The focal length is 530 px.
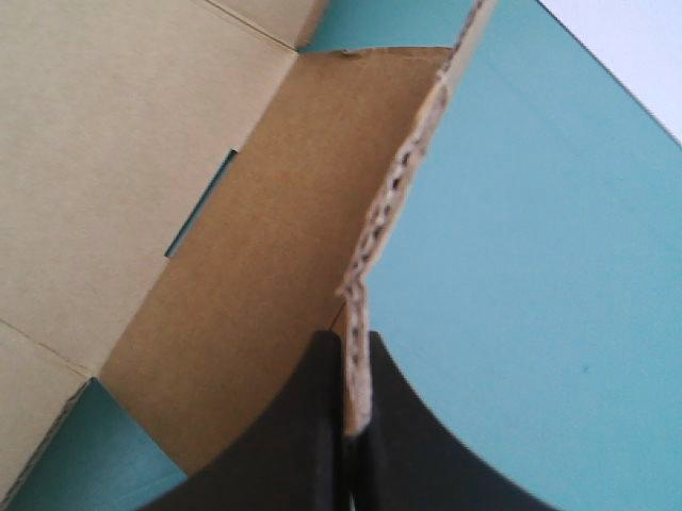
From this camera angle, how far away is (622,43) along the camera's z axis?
11.94 inches

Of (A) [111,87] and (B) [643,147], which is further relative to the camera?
(B) [643,147]

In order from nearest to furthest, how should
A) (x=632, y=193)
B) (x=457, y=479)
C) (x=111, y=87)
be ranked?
(x=457, y=479) < (x=111, y=87) < (x=632, y=193)

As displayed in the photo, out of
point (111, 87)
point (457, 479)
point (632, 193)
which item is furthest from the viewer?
point (632, 193)

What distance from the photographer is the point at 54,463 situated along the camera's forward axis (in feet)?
0.741

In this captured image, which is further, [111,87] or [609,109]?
[609,109]

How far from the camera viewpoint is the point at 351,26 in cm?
27.4

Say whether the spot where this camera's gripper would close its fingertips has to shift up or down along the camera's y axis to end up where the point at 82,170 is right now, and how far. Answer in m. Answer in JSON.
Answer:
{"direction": "up", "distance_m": 0.059}

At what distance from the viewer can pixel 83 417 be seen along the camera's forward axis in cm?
23.0

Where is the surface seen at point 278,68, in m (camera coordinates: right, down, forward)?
(-0.029, -0.077, 0.252)

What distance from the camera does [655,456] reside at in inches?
10.79

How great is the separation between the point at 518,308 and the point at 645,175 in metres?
0.108

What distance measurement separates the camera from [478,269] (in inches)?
10.68

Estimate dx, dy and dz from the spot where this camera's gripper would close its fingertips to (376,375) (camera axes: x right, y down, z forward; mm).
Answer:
(5, -6, -26)

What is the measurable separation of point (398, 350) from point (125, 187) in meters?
0.149

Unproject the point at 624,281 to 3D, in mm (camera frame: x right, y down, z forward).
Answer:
(153, 27, 285)

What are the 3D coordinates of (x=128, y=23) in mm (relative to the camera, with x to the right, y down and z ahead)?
(-98, -96, 245)

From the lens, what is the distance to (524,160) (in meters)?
0.285

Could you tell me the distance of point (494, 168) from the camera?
28.1cm

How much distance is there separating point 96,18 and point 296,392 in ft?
0.731

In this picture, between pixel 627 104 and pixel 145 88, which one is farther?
pixel 627 104

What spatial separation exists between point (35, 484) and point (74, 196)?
12.3 centimetres

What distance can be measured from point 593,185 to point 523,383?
4.48 inches

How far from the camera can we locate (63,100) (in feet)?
0.778

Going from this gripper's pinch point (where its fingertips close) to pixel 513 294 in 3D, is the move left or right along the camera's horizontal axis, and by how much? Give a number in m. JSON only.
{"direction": "right", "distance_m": 0.088}

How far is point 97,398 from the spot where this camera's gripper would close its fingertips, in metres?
0.159

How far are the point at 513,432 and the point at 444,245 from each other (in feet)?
0.322
